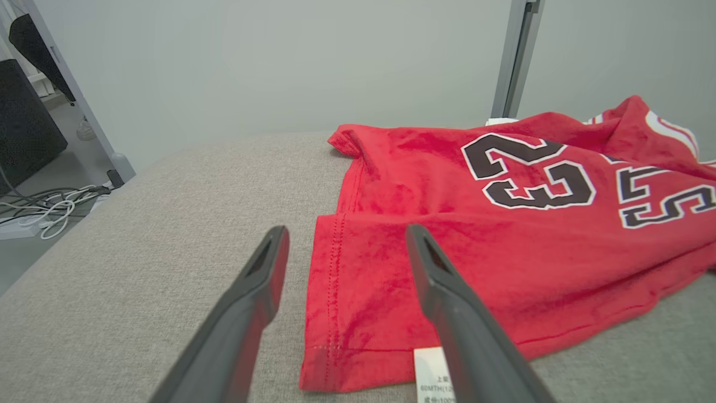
Tell me the distance between the camera and the surface at (605, 50).
[A] 0.632 m
[B] 0.309 m
A
What's the camera's distance to the white label at (435, 382)?
[A] 0.062 m
[B] 0.137 m
B
Range to the surface at (606, 221)?
[A] 0.396 m
[B] 0.212 m
B
What distance separates the surface at (576, 135) from the camera?
[A] 0.168 m
[B] 0.275 m
B
